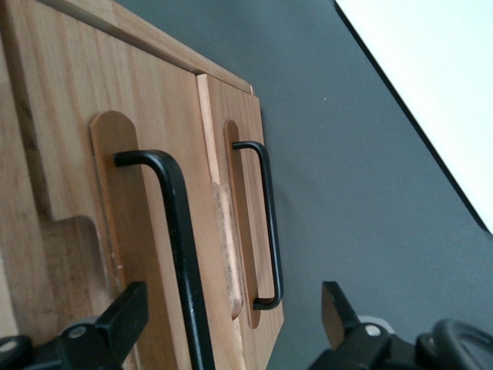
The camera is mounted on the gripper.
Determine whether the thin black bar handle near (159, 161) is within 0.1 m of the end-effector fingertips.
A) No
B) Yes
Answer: B
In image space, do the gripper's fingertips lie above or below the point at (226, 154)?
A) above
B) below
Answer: B
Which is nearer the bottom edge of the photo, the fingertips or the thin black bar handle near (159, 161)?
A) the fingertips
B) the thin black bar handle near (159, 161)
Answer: A
